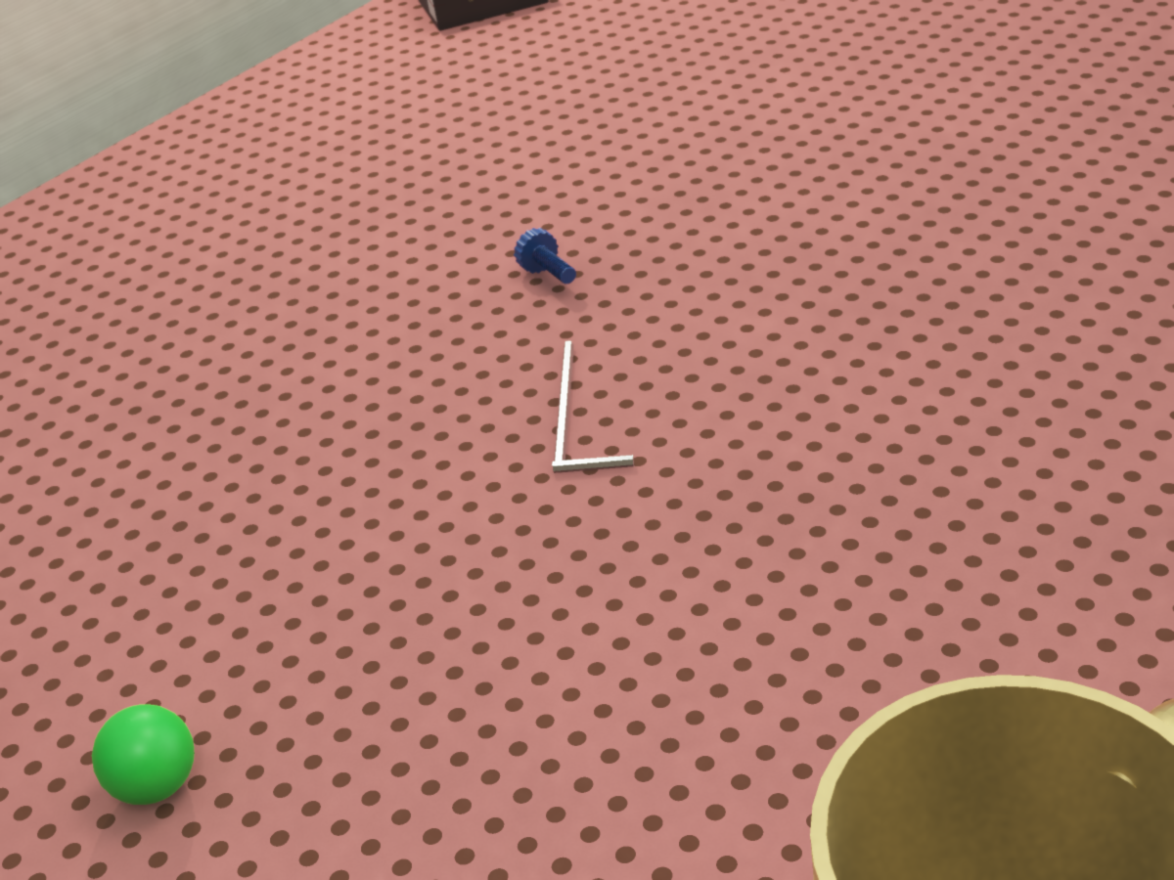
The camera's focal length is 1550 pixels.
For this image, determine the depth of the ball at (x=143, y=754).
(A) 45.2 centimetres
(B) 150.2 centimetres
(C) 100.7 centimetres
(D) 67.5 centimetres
A
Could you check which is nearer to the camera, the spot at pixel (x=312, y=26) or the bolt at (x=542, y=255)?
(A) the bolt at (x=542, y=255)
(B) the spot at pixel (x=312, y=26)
A
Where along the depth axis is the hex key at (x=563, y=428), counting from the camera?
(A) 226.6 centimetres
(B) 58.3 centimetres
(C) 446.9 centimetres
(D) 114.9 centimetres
B
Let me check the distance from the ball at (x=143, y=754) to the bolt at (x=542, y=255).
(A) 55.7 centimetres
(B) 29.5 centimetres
B
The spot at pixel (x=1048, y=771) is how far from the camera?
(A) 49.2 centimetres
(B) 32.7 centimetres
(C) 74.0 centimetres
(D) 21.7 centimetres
B
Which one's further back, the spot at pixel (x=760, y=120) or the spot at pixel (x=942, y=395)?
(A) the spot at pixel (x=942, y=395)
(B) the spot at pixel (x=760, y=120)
B
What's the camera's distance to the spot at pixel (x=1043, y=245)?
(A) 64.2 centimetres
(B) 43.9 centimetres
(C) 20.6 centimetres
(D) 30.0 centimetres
A
